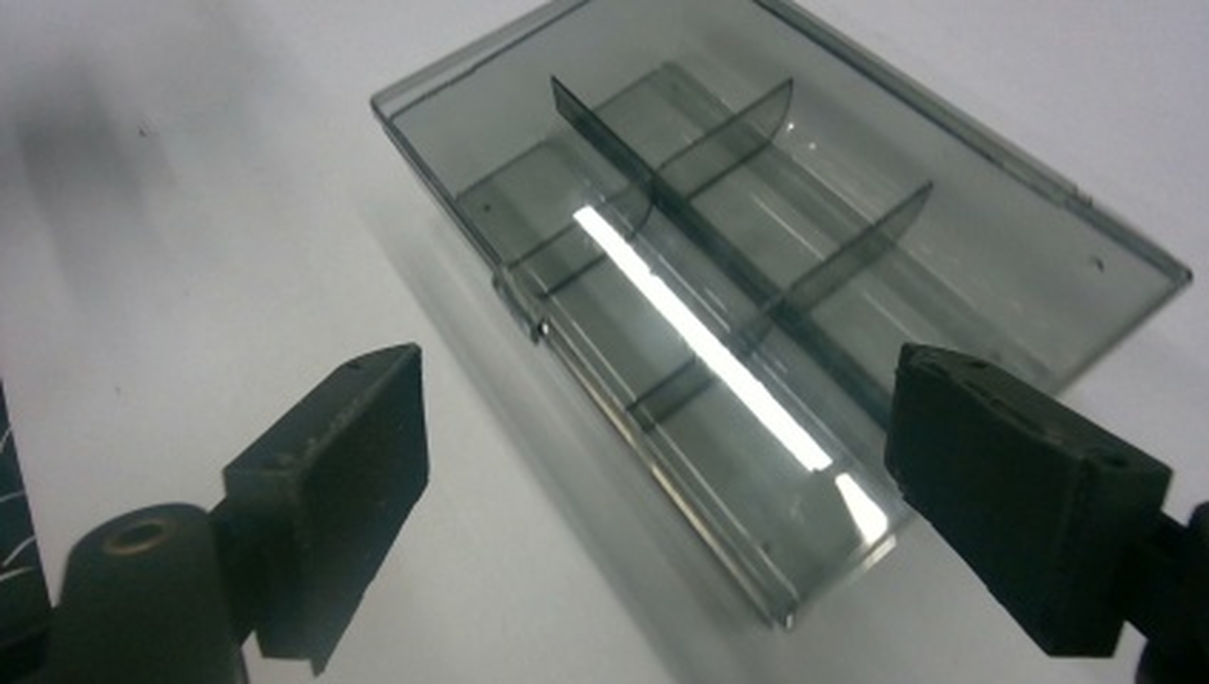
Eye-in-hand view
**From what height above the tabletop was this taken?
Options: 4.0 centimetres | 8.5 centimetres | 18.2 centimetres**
18.2 centimetres

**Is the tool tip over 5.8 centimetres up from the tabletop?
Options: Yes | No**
Yes

